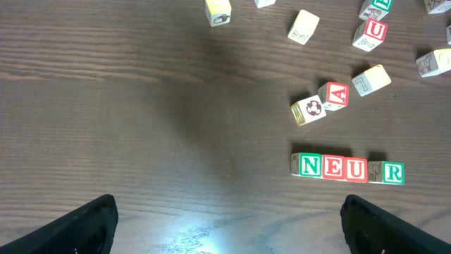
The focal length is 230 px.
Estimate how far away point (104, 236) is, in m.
0.09
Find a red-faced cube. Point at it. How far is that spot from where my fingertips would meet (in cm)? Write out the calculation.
Where the fingertips would meet: at (224, 208), depth ≈ 9.5 cm
Red-faced cube: at (334, 91), depth ≈ 30.6 cm
Ahead = object depth − fingertip depth = 30.6 − 9.5 = 21.1 cm
Right of the fingertips ≈ 14.5 cm
Down from the fingertips ≈ -8.2 cm
Distance = √(ahead² + right² + down²) = √(21.1² + 14.5² + (-8.2)²) = 26.9 cm
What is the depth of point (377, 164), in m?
0.30
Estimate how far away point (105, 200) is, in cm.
9.0
